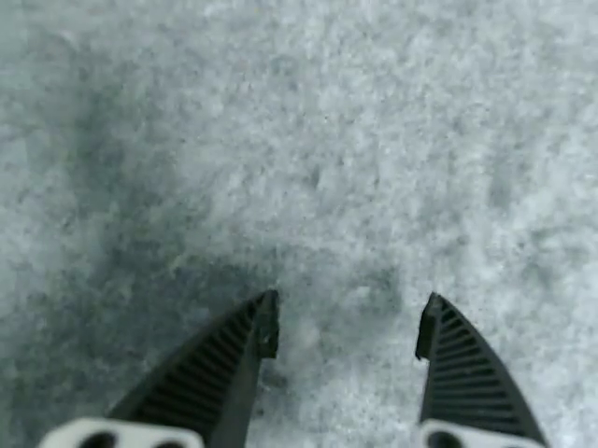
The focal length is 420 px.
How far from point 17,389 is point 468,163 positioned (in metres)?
0.17

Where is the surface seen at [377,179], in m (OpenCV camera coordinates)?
(0.023, -0.015, 0.143)

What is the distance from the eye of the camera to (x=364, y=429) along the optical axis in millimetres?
130

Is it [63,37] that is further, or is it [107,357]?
[63,37]

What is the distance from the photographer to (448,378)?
3.57 inches

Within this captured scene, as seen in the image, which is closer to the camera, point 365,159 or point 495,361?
point 495,361

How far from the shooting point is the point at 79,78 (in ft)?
0.51

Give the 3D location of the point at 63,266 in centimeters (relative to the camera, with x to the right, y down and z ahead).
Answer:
(-8.3, 1.4, 14.3)

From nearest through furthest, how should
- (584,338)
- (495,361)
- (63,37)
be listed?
(495,361)
(584,338)
(63,37)

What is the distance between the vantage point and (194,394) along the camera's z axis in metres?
0.09

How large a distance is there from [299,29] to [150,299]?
10.8 cm

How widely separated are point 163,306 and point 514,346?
11.3cm

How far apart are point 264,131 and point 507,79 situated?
86mm

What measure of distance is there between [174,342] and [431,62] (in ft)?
0.42

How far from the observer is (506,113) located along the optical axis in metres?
0.14

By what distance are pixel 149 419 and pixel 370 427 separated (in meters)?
0.07

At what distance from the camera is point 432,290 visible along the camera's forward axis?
0.14 metres

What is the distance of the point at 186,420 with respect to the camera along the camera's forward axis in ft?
0.27

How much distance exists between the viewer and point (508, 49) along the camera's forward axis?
0.485 feet

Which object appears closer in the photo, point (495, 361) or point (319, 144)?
point (495, 361)

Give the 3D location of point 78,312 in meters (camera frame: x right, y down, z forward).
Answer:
(-0.076, 0.029, 0.140)

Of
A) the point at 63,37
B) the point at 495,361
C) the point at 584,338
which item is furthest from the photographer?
the point at 63,37

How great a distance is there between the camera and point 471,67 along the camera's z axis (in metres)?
0.15
